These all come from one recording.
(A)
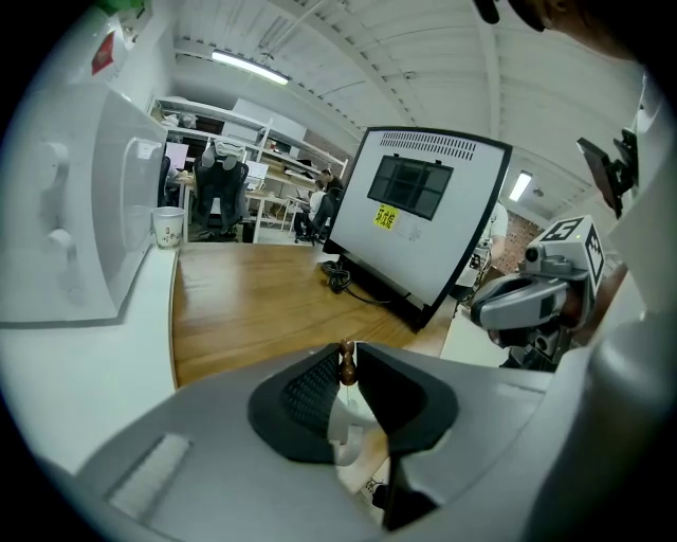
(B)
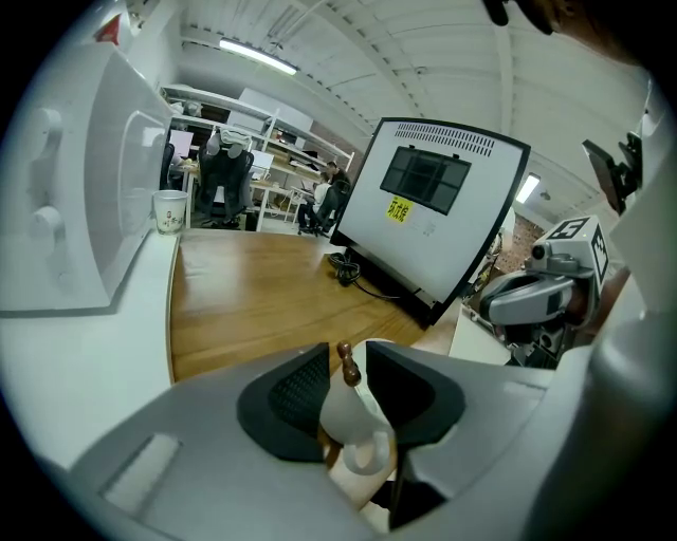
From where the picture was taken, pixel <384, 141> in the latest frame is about 39.6 centimeters away.
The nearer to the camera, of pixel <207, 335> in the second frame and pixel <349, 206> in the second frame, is pixel <207, 335> in the second frame.
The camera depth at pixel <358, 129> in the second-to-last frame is 322.3 centimeters.
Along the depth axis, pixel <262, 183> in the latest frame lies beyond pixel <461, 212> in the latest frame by 145.0 centimeters.
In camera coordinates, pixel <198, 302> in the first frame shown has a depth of 21.9 centimeters.
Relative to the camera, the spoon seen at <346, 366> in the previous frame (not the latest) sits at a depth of 10.1 centimeters.
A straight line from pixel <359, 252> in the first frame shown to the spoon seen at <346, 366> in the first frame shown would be 40.2 centimeters long.
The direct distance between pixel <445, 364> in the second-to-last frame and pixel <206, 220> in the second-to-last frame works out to 191.2 centimeters.
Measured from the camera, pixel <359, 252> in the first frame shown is 48.1 centimeters away.
